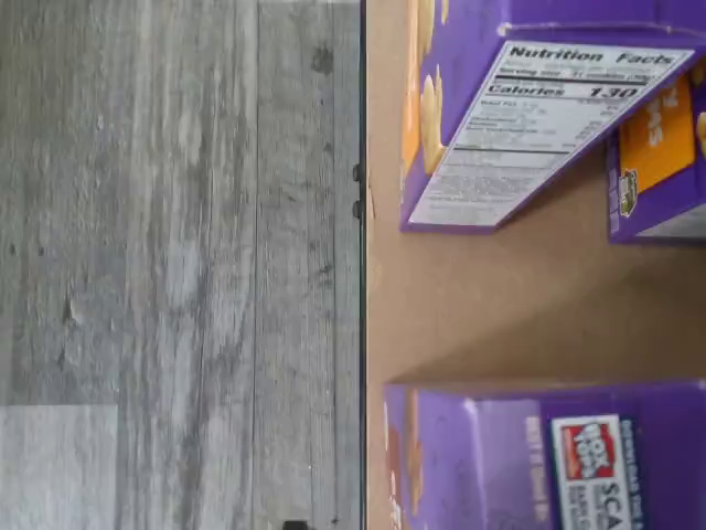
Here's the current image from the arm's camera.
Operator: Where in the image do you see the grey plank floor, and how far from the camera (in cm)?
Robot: (175,264), 39.2 cm
